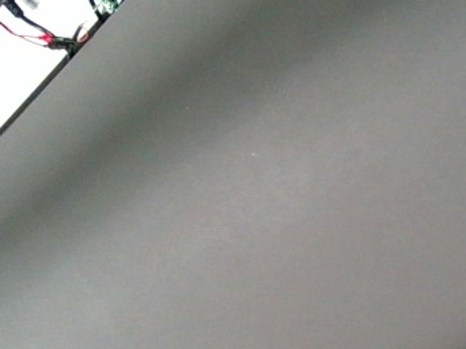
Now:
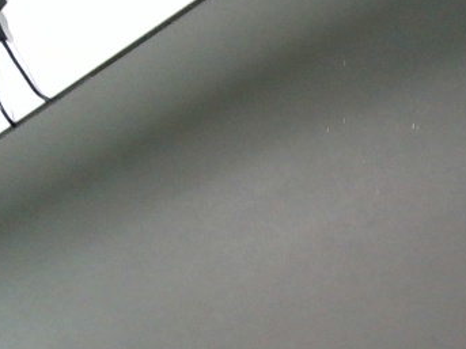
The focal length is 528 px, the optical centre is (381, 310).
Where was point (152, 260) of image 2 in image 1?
[84, 290]
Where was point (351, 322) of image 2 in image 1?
[245, 317]
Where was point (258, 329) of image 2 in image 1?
[178, 333]
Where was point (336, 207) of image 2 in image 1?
[210, 228]
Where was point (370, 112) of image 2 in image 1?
[216, 147]
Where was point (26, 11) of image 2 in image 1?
out of view
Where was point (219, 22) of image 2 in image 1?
[79, 87]
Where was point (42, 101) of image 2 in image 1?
out of view
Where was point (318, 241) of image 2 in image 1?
[204, 257]
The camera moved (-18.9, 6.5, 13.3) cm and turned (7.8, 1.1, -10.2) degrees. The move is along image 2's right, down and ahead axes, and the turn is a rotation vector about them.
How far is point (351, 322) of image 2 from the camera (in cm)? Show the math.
Same point in image 1: (245, 317)
Lens distortion: small
Corrected for the turn = (245, 317) rotated by (-7.8, -1.1, 10.2) degrees = (228, 364)
Parallax in x = 228 - 351 = -123 px
Pixels from centre = 228 - 381 = -153 px
Depth = (focal length * move right - pixels from centre * move ahead) / parallax = (528 * (-18.9) - (-153) * 13.3) / (-123) = (-9979.2 - (-2034.9)) / (-123) = -7944.3 / (-123) = 64.6 cm
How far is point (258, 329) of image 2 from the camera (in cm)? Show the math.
Same point in image 1: (178, 333)
Lens distortion: small
Corrected for the turn = (178, 333) rotated by (-7.8, -1.1, 10.2) degrees = (157, 368)
Parallax in x = 157 - 258 = -101 px
Pixels from centre = 157 - 381 = -224 px
Depth = (focal length * move right - pixels from centre * move ahead) / parallax = (528 * (-18.9) - (-224) * 13.3) / (-101) = (-9979.2 - (-2979.2)) / (-101) = -7000 / (-101) = 69.3 cm
